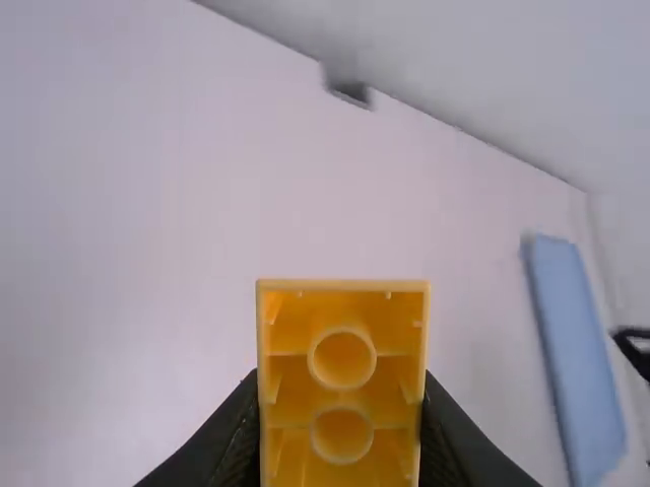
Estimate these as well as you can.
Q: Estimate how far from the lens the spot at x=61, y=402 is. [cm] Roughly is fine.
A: 18 cm.
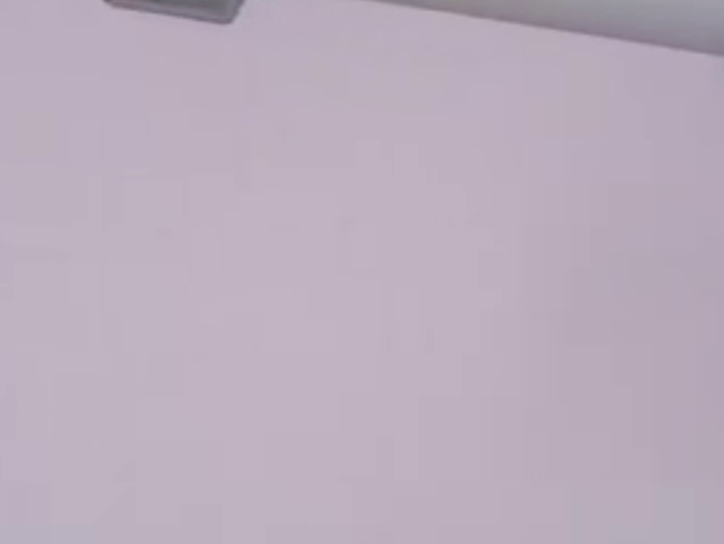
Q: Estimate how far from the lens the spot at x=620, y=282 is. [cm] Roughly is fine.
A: 38 cm.
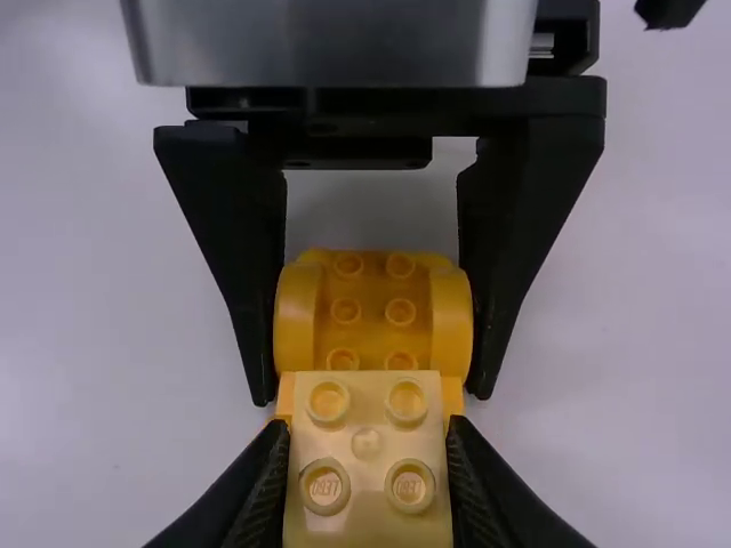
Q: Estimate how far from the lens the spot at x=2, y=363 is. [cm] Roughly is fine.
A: 15 cm.
